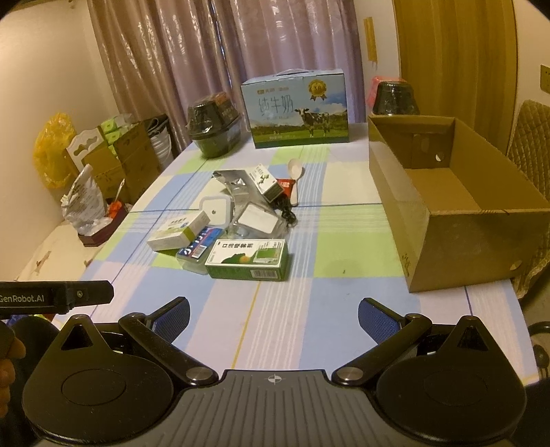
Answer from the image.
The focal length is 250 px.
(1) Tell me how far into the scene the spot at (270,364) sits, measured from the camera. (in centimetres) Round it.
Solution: 26
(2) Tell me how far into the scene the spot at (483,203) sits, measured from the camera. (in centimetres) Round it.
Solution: 36
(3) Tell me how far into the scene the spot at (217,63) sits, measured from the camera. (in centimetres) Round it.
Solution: 127
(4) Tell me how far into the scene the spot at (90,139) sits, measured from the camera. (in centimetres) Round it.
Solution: 123
